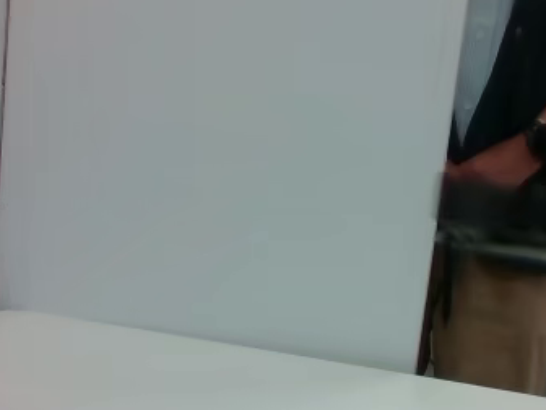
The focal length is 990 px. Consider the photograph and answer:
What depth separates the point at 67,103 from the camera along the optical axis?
884 mm

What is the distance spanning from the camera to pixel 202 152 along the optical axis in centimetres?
86.0

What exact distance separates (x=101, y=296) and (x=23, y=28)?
246mm

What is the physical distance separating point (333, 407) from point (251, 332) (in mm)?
177

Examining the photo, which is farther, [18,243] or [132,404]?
[18,243]

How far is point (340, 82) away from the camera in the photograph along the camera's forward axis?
0.824 meters

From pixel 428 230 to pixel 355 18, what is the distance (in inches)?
7.15

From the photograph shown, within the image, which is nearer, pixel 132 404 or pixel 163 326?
pixel 132 404

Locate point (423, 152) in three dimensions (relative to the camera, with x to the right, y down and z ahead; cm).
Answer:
(12.3, -4.3, 81.6)

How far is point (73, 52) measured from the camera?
0.877 meters

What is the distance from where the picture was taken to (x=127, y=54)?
2.841ft

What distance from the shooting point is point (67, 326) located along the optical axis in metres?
0.871

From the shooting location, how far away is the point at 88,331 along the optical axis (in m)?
0.865

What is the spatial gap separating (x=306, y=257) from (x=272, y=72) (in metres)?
0.159

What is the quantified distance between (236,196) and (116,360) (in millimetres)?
180

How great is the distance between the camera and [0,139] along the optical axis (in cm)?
89.8

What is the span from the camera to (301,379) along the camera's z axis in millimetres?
767

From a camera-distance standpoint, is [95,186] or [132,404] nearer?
[132,404]

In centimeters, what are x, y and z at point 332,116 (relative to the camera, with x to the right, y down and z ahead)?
(4.9, -7.3, 82.9)

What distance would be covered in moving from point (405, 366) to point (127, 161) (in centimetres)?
30.1

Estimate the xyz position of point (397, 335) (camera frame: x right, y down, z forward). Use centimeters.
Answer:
(10.6, 11.1, 83.6)
